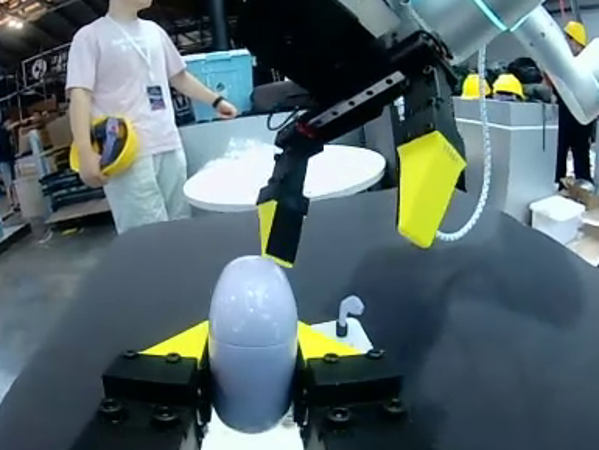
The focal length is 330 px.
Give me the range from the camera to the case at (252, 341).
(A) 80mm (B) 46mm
A
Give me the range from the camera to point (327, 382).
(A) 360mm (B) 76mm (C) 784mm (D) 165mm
B
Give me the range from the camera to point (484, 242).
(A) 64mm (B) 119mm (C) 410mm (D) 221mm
C
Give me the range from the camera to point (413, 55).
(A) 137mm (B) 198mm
A
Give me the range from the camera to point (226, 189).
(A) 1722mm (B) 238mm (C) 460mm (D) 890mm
D
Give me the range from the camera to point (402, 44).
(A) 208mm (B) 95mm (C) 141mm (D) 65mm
C
